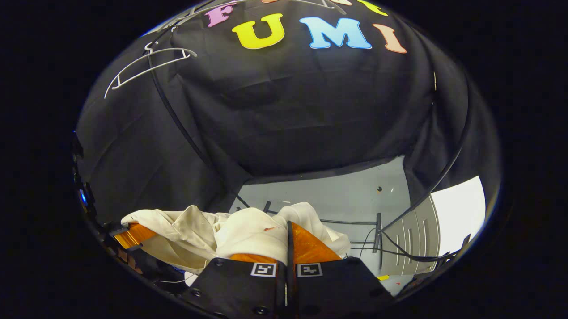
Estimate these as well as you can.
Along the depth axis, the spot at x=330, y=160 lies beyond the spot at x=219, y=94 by 40.1cm.
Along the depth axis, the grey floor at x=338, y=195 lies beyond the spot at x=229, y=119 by 14.6cm.
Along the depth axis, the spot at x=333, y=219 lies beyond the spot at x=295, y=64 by 32.2cm.
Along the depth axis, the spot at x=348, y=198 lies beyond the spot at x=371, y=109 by 26.0cm.
